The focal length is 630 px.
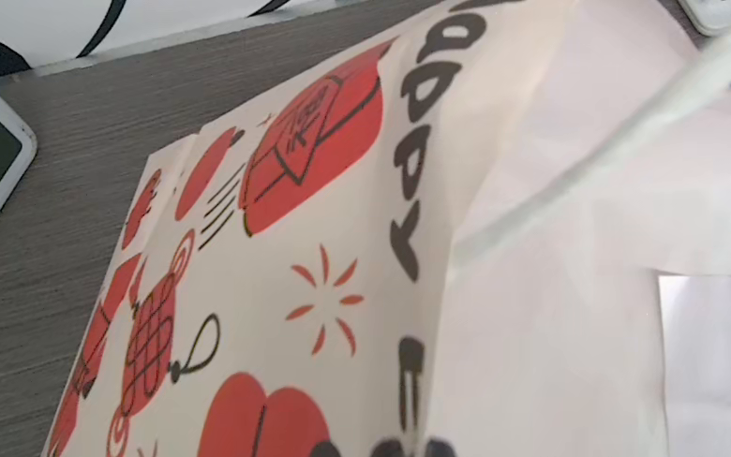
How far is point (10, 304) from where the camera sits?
0.423 m

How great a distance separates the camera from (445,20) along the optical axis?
4.64 inches

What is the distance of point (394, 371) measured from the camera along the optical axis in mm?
97

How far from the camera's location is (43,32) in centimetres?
50.9

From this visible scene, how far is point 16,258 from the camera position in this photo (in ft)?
1.430

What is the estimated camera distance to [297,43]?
0.485 meters

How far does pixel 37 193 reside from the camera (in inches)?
17.92
